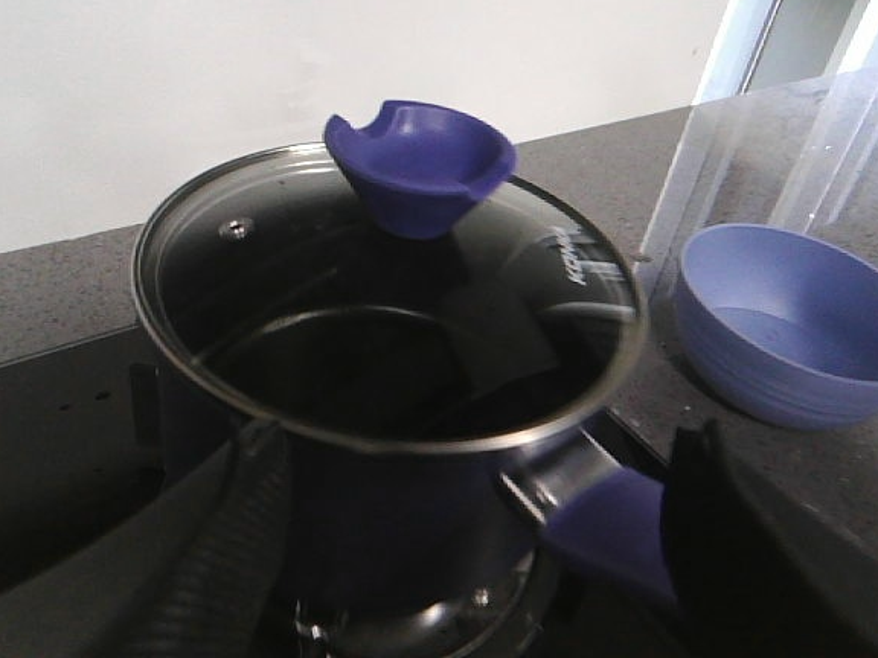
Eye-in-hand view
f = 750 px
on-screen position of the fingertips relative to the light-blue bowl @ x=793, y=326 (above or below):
Below
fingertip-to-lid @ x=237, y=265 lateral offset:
Left 0.08 m
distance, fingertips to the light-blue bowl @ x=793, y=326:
0.43 m
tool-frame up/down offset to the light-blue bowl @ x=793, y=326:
Down 0.14 m
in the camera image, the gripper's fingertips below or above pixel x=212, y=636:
Above
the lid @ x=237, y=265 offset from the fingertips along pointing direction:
0.15 m
